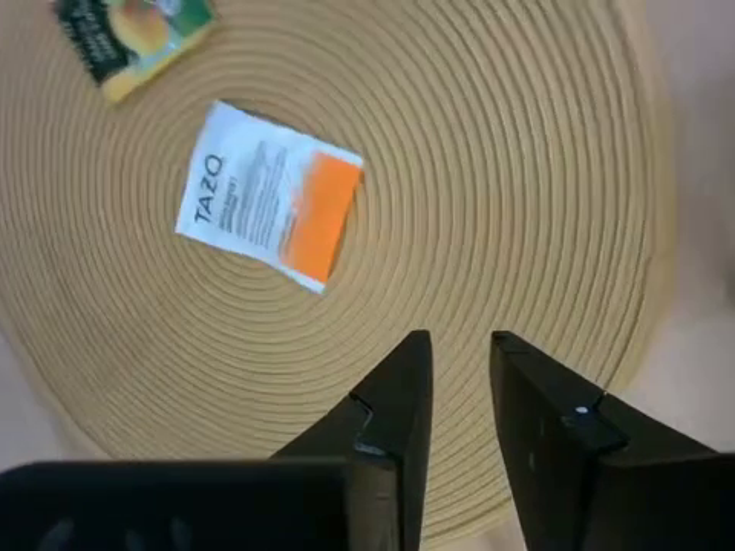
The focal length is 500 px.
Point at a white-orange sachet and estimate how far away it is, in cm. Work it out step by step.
Location: (268, 195)
Edges: (244, 256), (293, 129)
Apparent size = √((293 − 244)² + (256 − 129)²) = 136 px
Real size ≈ 6.5 cm
Depth = focal length × real size / apparent size = 500 × 6.5 / 136 = 23.9 cm
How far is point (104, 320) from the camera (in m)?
0.274
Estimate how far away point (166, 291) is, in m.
0.258
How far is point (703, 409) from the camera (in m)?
0.199
